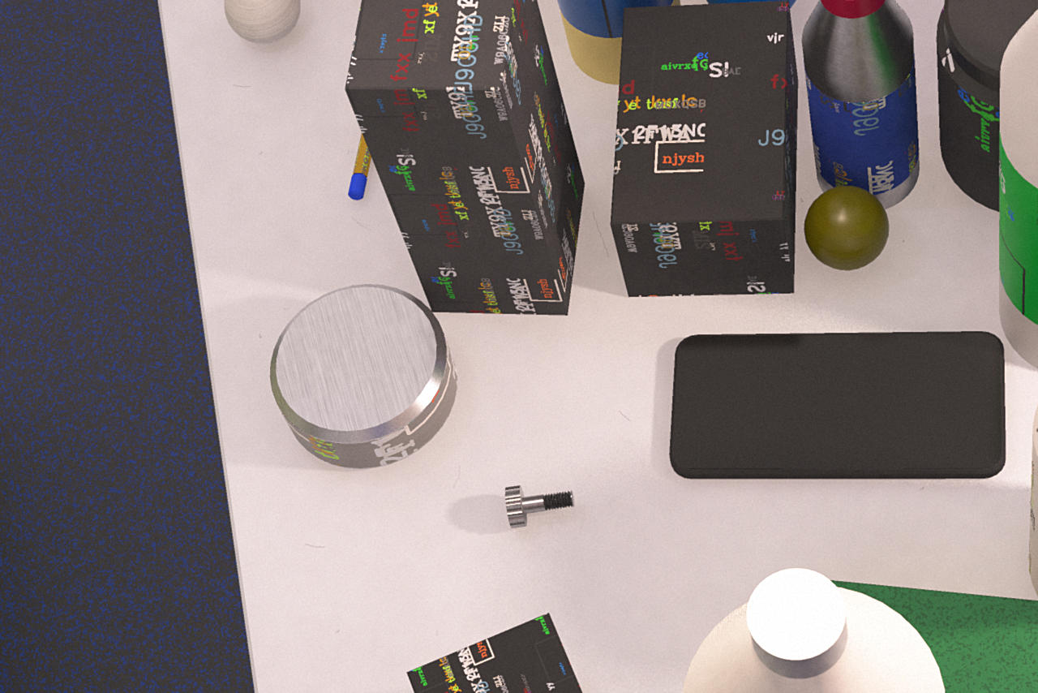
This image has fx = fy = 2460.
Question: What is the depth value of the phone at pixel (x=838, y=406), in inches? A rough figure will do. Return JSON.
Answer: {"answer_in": 44}

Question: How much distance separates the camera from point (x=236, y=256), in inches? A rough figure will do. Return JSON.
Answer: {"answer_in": 48}

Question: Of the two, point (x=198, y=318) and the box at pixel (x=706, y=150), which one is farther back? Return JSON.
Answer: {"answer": "point (x=198, y=318)"}

